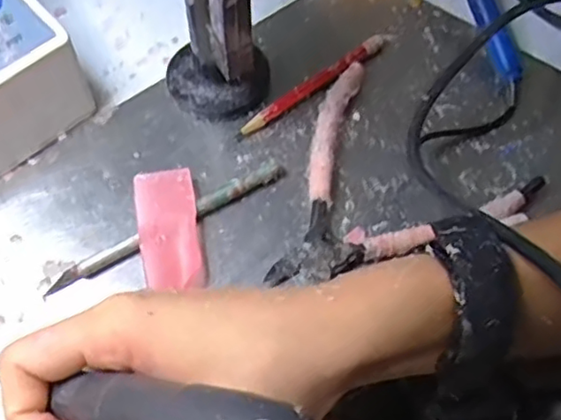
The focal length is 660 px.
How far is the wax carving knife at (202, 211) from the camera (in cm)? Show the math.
Edge pixels: (47, 290), (281, 165)
Actual span parallel to the image plane ~ 13.7 cm
Apparent span = sqrt((281 - 47)**2 + (290 - 165)**2) = 265 px
Depth = focal length * actual span / apparent span = 660 * 13.7 / 265 = 34.1 cm
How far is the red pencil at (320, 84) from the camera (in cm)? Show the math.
Edge pixels: (239, 133), (386, 37)
Actual span parallel to the image plane ~ 10.1 cm
Apparent span = sqrt((386 - 239)**2 + (133 - 37)**2) = 176 px
Depth = focal length * actual span / apparent span = 660 * 10.1 / 176 = 37.9 cm
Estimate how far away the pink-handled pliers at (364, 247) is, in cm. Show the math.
Edge pixels: (265, 283), (544, 180)
Actual span parallel to the image plane ~ 15.6 cm
Apparent span = sqrt((544 - 265)**2 + (283 - 180)**2) = 297 px
Depth = focal length * actual span / apparent span = 660 * 15.6 / 297 = 34.7 cm
